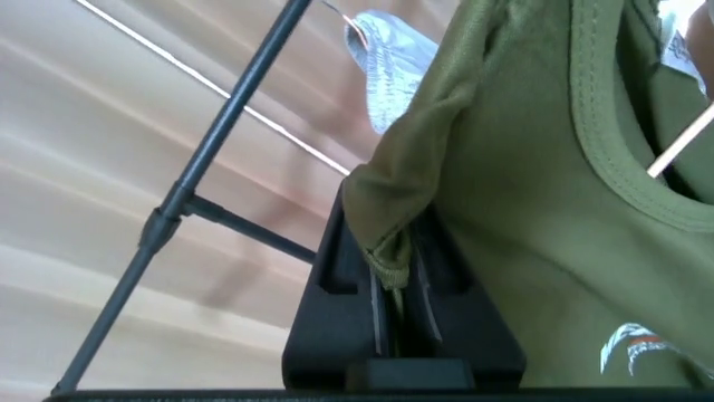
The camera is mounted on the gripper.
Input: Where along the depth axis is the point at (163, 69), counting from the camera? (Unit: inches) Roughly is fine. Don't use digits.
Output: twenty-one inches
Input: Camera-to-point at (106, 46) range? (Unit: inches) Roughly is fine. Don't use digits.
Output: twenty inches
Input: From where the camera stands, is the point at (199, 108) or the point at (111, 18) closer?
Output: the point at (111, 18)
Input: If I'm looking through this camera, how far away is the point at (225, 37)? (Unit: inches) Roughly is fine. Don't use digits.
Output: twenty-two inches
Input: The point at (49, 268) and the point at (215, 357): which one is nearer to the camera?
Output: the point at (49, 268)
Input: Kindly provide the distance between the point at (49, 268) and the point at (215, 357). (Unit: inches) Roughly is fine. Don't use digits.
Output: fifteen inches
